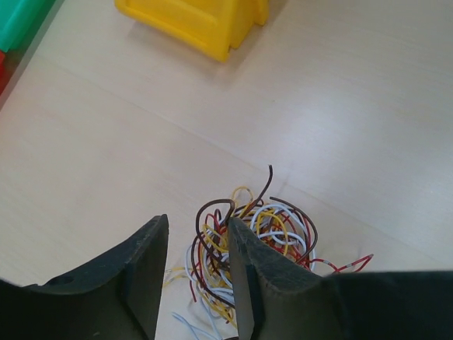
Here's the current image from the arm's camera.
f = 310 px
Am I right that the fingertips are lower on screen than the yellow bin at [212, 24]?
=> Yes.
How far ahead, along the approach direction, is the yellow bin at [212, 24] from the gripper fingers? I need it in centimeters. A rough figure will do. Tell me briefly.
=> The approach-axis offset between the TCP and the yellow bin at [212, 24] is 16 cm.
